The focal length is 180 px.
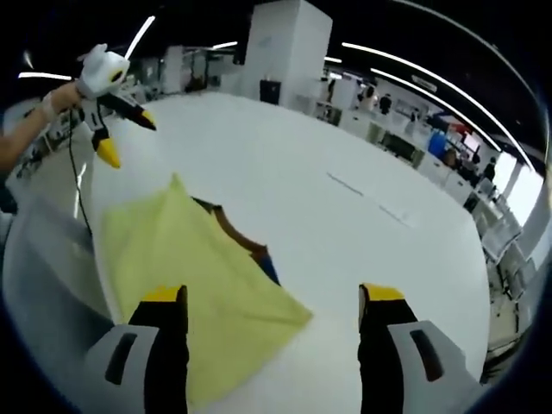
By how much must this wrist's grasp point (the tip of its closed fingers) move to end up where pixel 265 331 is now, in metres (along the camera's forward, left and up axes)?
(0.054, 0.020, -0.093)

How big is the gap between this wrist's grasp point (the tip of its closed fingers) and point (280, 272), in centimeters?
12.8

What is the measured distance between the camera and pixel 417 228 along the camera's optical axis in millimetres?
377

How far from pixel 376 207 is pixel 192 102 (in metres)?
1.39

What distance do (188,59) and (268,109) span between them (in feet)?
19.29

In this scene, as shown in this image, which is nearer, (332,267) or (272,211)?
(332,267)

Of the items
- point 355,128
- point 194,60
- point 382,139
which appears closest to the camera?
point 355,128

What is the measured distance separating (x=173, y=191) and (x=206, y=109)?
2.833 ft

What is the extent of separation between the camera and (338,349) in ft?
0.55

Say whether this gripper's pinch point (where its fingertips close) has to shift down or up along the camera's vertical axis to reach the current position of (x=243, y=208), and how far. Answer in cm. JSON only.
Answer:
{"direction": "up", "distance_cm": 5.3}

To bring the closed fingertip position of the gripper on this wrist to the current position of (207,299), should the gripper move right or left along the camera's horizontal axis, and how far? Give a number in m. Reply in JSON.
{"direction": "left", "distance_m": 0.094}

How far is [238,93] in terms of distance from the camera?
2.89 m

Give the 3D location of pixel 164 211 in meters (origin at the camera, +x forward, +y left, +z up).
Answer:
(0.297, 0.201, -0.008)

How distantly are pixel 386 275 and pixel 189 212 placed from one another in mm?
373

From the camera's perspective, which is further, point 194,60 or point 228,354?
point 194,60

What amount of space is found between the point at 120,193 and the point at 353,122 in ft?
7.85

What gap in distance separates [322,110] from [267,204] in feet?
10.76

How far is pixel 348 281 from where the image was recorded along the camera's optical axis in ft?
0.82

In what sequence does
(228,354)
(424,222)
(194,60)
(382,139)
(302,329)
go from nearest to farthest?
(228,354) → (302,329) → (424,222) → (382,139) → (194,60)

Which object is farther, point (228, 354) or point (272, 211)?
point (272, 211)

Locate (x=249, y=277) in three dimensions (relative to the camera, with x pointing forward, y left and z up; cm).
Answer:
(23.7, 3.1, -9.6)

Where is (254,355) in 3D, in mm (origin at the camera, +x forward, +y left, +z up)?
(156, 21, -169)

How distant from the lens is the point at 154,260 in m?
0.23

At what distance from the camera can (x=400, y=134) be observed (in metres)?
1.67

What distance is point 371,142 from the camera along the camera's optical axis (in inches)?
89.24

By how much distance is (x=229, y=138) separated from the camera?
59.8 centimetres

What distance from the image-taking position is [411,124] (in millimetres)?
1575
